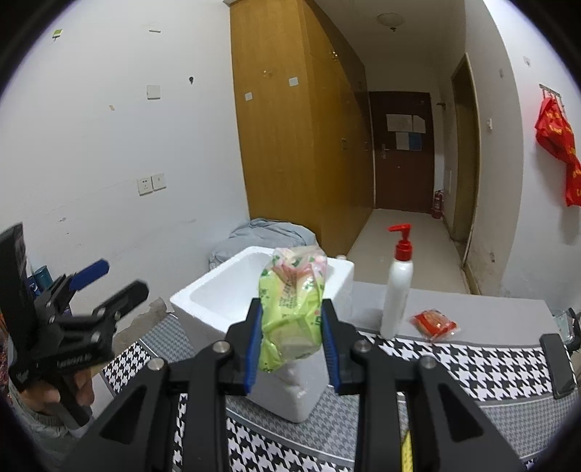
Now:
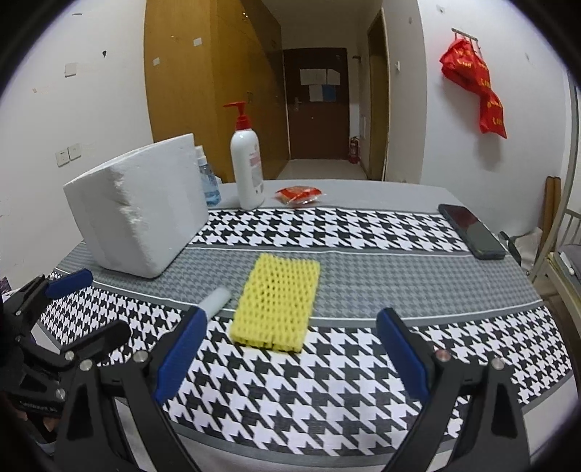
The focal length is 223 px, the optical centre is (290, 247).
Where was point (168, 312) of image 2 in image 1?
[321, 466]
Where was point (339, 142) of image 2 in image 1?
[423, 195]
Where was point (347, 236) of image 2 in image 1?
[475, 385]
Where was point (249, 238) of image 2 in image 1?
hidden
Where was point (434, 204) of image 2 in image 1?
[537, 333]
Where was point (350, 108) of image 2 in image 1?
[435, 158]
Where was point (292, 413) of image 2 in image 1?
out of view
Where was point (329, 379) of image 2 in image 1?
out of view
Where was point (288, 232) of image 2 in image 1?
hidden
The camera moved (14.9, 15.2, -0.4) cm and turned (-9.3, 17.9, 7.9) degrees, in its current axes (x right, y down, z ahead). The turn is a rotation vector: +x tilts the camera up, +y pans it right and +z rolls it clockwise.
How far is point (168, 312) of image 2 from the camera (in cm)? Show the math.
Match in image 1: (321, 466)
Lens distortion: too large to triangulate
Depth ≈ 21.5 cm
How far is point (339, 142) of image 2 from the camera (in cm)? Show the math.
Match in image 1: (423, 195)
Lens distortion: too large to triangulate
Depth ≈ 346.3 cm
